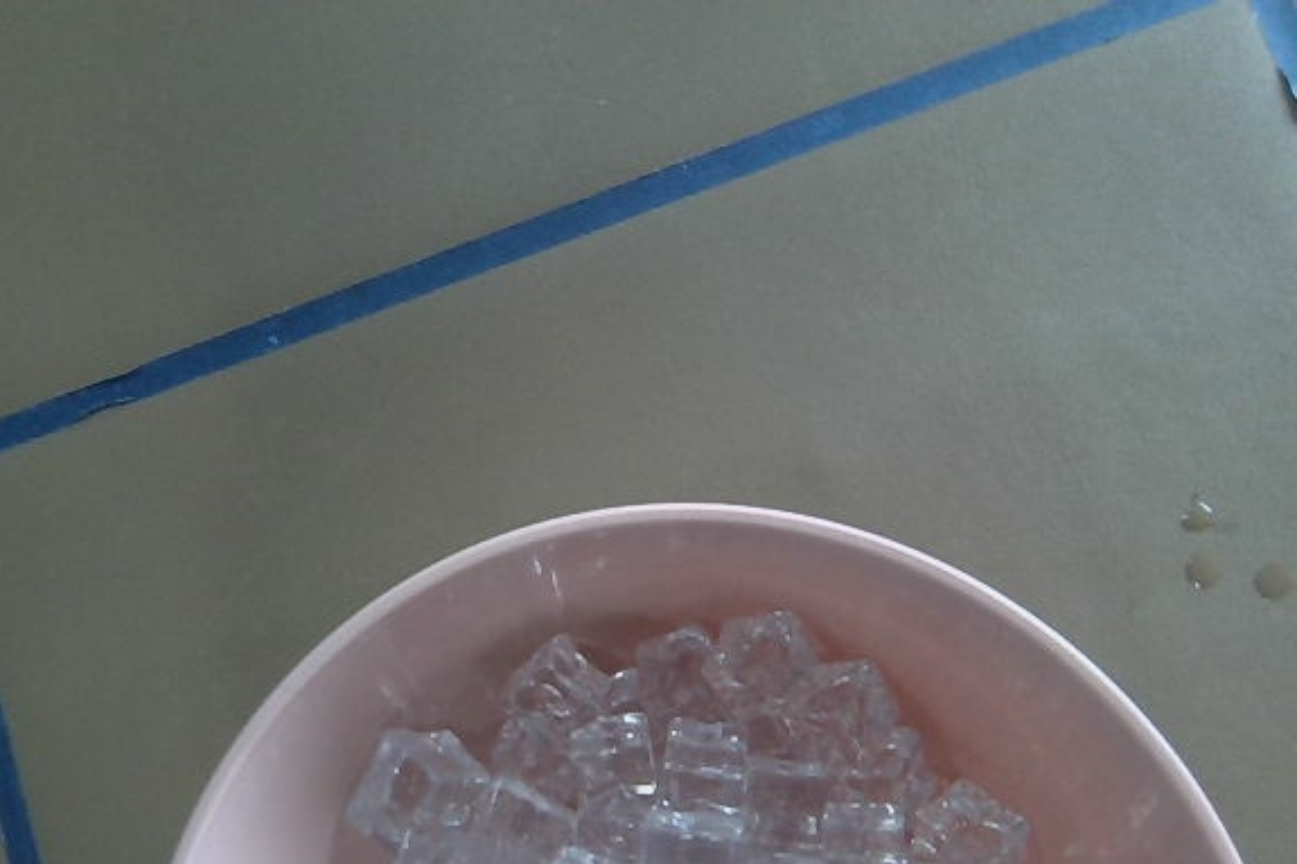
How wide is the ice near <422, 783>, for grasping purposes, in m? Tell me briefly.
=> It's about 0.026 metres across.
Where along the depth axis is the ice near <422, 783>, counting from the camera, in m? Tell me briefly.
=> About 0.246 metres from the camera.
